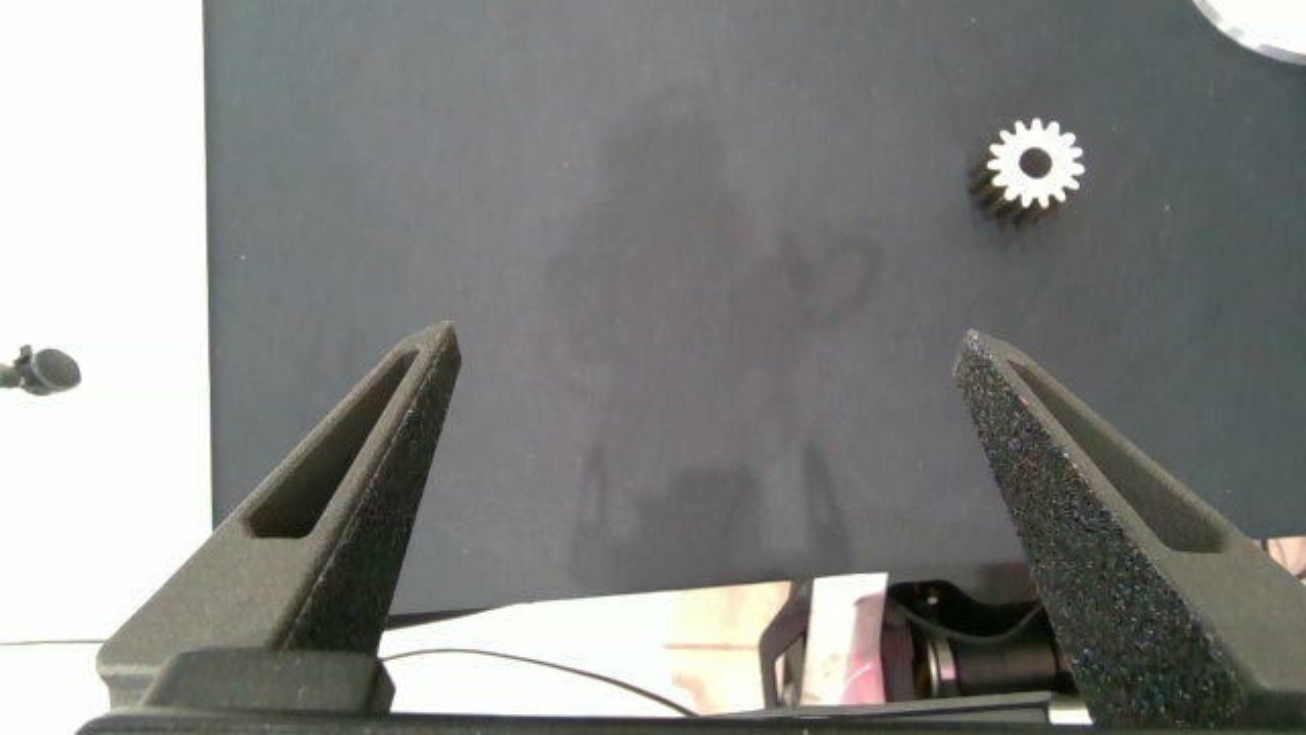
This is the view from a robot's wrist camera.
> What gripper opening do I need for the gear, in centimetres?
4.0 centimeters
